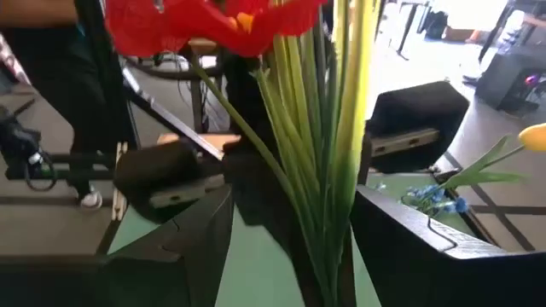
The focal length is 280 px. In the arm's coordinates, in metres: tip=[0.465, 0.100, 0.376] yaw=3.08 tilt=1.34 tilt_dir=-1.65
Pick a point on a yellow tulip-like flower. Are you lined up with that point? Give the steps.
Yellow tulip-like flower: at (531, 136)
Going straight down, the gripper lands at: (291, 242)
Error right in the image ~ 0.331 m
Error up in the image ~ 0.222 m
Image right, in the arm's axes = (cos(yaw), sin(yaw)) = (cos(3.08), sin(3.08)) = (-0.998, 0.062)
Image up, in the arm's axes = (-sin(yaw), cos(yaw)) = (-0.062, -0.998)
Move = error right * image right + error up * image up = 0.331 * (-0.998, 0.062) + 0.222 * (-0.062, -0.998) = (-0.344, -0.201) m
New position = tip + move = (0.465, 0.100) + (-0.344, -0.201) = (0.121, -0.101) m
Length of the move = sqrt((-0.344)**2 + (-0.201)**2) = 0.398 m
Lined up (within 0.02 m)? 0.398 >= 0.02, so no
